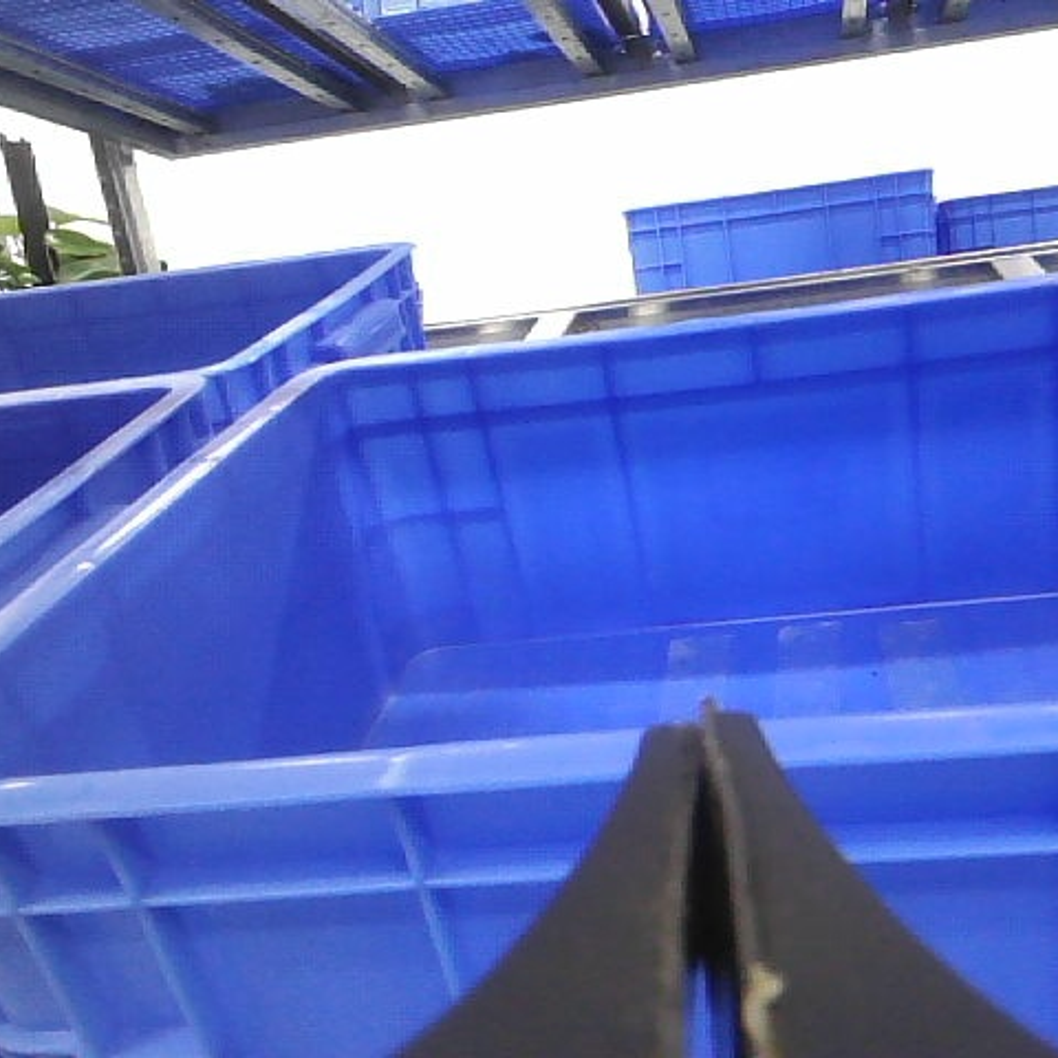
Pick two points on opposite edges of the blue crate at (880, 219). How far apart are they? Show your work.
Real span ≈ 42.3 cm
Edge pixels: (633, 254), (932, 212)
Span in pixels = √((932 − 633)² + (254 − 212)²) = 302 px
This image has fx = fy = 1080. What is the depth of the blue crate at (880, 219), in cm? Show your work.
Distance from the camera = focal length × real span / span in pixels = 1080 × 42.3 / 302 = 151.3 cm
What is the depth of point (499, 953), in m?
0.240
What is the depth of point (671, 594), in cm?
55.3
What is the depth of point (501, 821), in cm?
22.4
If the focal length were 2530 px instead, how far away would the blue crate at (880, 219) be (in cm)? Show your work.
Distance from the camera = focal length × real span / span in pixels = 2530 × 42.3 / 302 = 354.4 cm
